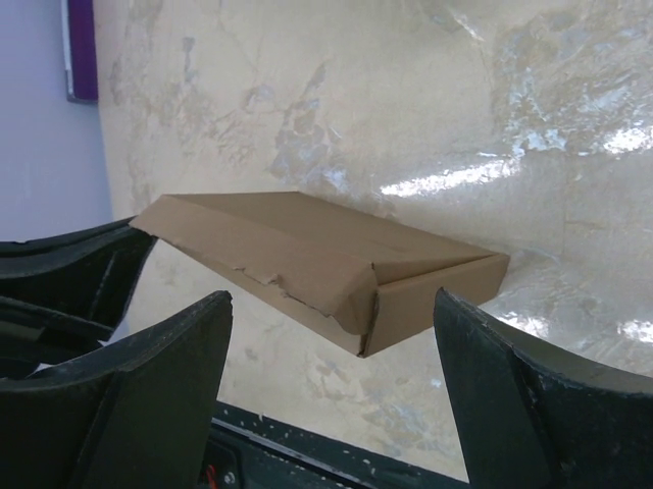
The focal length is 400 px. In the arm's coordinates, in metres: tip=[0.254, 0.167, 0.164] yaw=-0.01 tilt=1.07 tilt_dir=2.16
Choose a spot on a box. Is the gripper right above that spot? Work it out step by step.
Box: pixel (357, 275)
Going straight down, the gripper lands at: (330, 298)
Offset right in the picture ~ 0.005 m
Offset up in the picture ~ 0.008 m
Picture right, in the arm's axes = (cos(yaw), sin(yaw)) = (cos(-0.01), sin(-0.01)) = (1.000, -0.010)
Picture up, in the arm's axes = (-sin(yaw), cos(yaw)) = (0.010, 1.000)
Move = offset right * picture right + offset up * picture up = 0.005 * (1.000, -0.010) + 0.008 * (0.010, 1.000) = (0.005, 0.008) m
Target = tip + move = (0.254, 0.167) + (0.005, 0.008) = (0.259, 0.175) m
Length of the move = sqrt(0.005**2 + 0.008**2) = 0.009 m
Lined up (within 0.02 m)? 0.009 < 0.02, so yes
